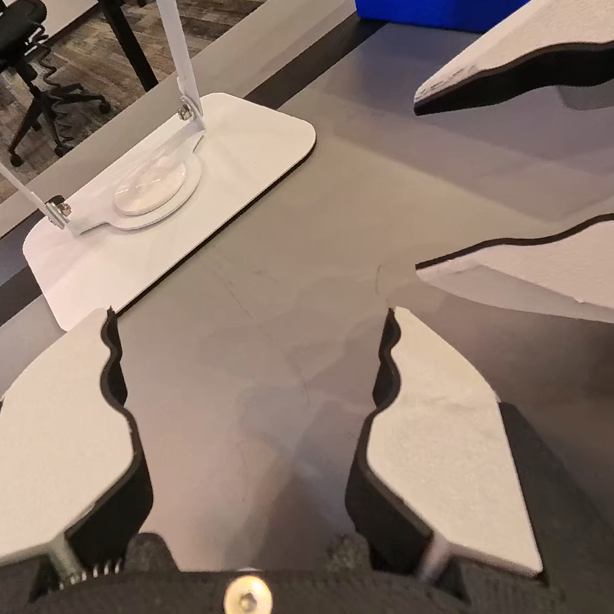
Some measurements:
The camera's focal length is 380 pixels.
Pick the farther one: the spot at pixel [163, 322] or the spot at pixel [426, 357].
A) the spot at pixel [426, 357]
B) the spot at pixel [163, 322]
B
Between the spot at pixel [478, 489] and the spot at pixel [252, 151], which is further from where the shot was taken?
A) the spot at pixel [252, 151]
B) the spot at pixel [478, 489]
A
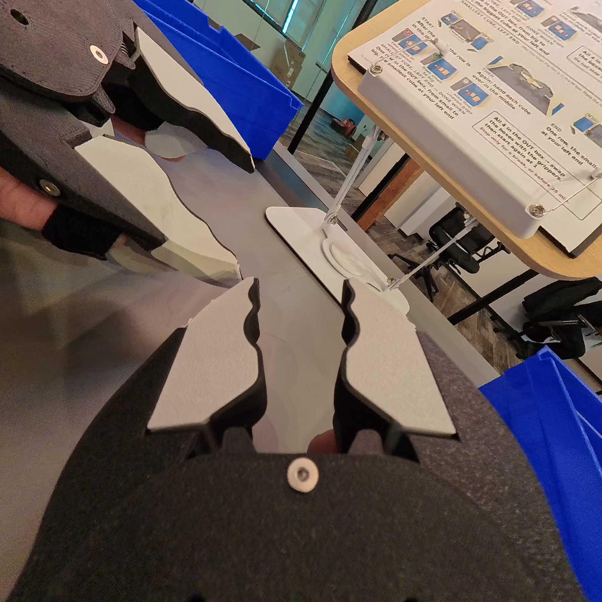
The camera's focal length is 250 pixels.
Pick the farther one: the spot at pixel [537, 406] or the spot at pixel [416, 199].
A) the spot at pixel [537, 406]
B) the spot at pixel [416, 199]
B
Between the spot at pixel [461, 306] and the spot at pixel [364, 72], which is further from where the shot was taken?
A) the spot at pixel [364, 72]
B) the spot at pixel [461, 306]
B
